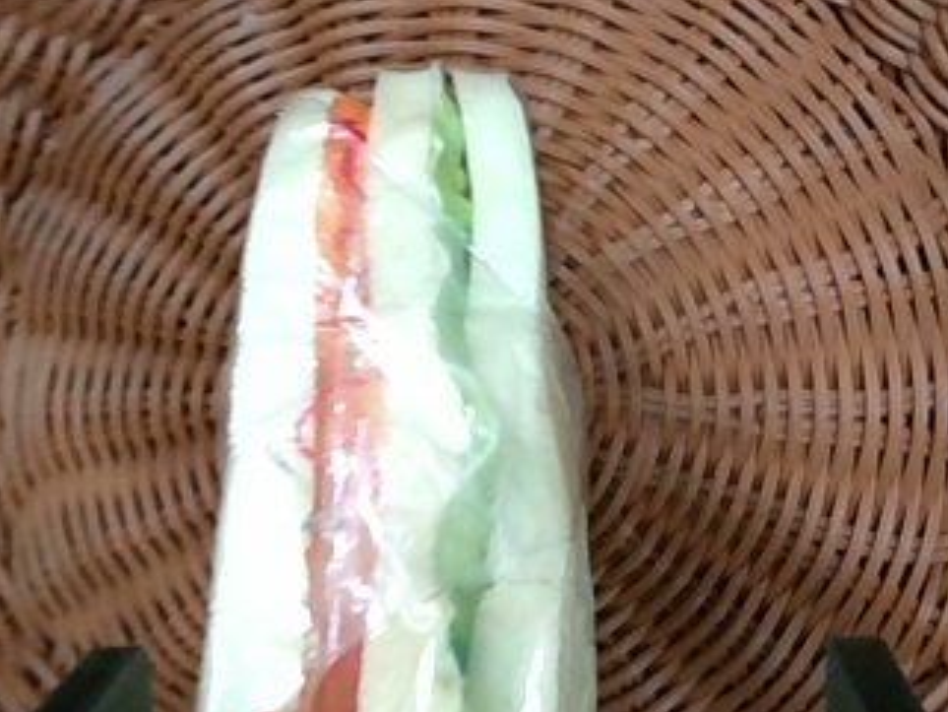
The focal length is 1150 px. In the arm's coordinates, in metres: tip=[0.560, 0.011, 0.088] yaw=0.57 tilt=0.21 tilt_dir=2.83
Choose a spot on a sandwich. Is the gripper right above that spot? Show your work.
Sandwich: pixel (397, 521)
Going straight down, the gripper lands at: (482, 605)
Error right in the picture ≈ -0.009 m
Error up in the picture ≈ 0.016 m
Picture right, in the arm's axes = (cos(yaw), sin(yaw)) = (cos(0.57), sin(0.57)) = (0.842, 0.540)
Picture up, in the arm's axes = (-sin(yaw), cos(yaw)) = (-0.540, 0.842)
Move = error right * picture right + error up * picture up = -0.009 * (0.842, 0.540) + 0.016 * (-0.540, 0.842) = (-0.016, 0.009) m
New position = tip + move = (0.560, 0.011) + (-0.016, 0.009) = (0.544, 0.020) m
Length of the move = sqrt((-0.016)^2 + 0.009^2) = 0.018 m
Lined up (within 0.02 m)? 0.018 < 0.02, so yes
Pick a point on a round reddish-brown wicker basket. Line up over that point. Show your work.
Round reddish-brown wicker basket: pixel (943, 190)
Going straight down, the gripper lands at: (482, 605)
Error right in the picture ≈ 0.079 m
Error up in the picture ≈ 0.061 m
Picture right, in the arm's axes = (cos(yaw), sin(yaw)) = (cos(0.57), sin(0.57)) = (0.842, 0.540)
Picture up, in the arm's axes = (-sin(yaw), cos(yaw)) = (-0.540, 0.842)
Move = error right * picture right + error up * picture up = 0.079 * (0.842, 0.540) + 0.061 * (-0.540, 0.842) = (0.034, 0.094) m
New position = tip + move = (0.560, 0.011) + (0.034, 0.094) = (0.594, 0.105) m
Length of the move = sqrt(0.034^2 + 0.094^2) = 0.100 m
Already lined up (within 0.02 m)? 0.100 >= 0.02, so no
